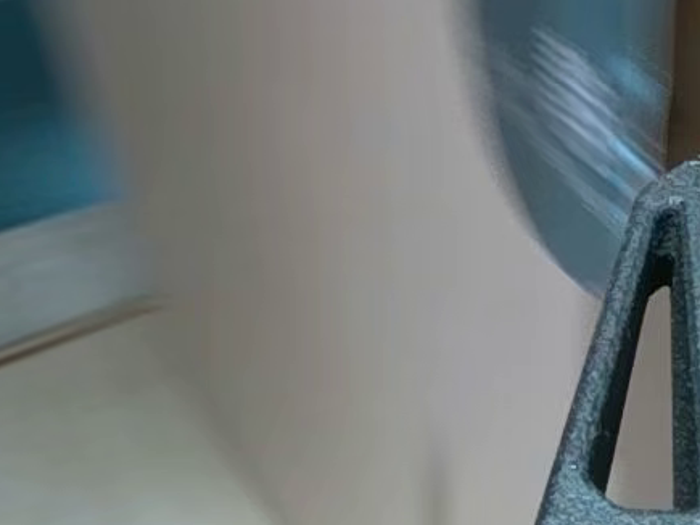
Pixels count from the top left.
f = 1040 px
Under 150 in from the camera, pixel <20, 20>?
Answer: yes
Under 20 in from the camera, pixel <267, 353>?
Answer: no
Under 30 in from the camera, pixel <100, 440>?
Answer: no
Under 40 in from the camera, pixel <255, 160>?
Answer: yes
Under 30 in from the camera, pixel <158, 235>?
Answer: no
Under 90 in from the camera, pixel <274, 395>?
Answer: yes
